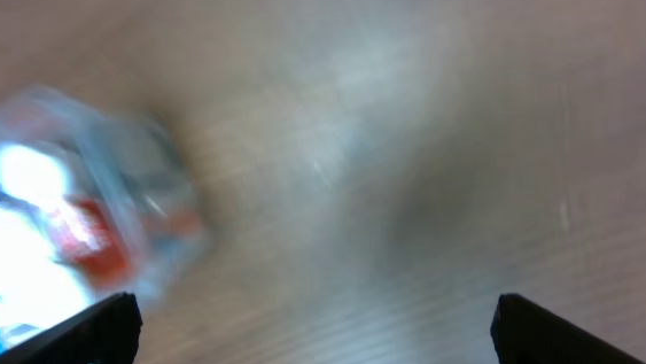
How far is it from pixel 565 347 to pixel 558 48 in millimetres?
237

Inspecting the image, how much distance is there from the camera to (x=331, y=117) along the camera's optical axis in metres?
0.276

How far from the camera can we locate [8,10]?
0.309 meters

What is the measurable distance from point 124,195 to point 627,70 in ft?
1.037

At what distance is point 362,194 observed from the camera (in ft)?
0.921

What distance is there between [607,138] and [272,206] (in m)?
0.236

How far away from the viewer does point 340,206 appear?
0.285 m

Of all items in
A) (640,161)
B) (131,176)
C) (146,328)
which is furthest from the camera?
(146,328)

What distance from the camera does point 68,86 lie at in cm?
31.0

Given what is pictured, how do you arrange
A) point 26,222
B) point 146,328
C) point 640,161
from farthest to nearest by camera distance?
point 146,328 > point 26,222 > point 640,161

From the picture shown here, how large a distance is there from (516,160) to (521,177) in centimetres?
1.2

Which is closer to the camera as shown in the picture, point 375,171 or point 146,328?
point 375,171

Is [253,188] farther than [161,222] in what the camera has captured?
Yes

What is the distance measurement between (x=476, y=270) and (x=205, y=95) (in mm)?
244

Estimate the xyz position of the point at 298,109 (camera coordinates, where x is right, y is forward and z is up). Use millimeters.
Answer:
(-18, 279, 54)

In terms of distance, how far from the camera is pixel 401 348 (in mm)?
294

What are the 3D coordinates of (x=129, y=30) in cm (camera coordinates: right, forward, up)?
(-15.7, 29.3, 12.3)

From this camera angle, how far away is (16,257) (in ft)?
0.959

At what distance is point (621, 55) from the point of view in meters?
0.240

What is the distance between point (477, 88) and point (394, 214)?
0.105 meters

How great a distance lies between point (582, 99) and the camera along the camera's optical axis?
0.247 m

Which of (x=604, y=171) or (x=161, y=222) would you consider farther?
(x=604, y=171)

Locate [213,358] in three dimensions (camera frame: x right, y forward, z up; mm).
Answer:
(-96, 324, -156)
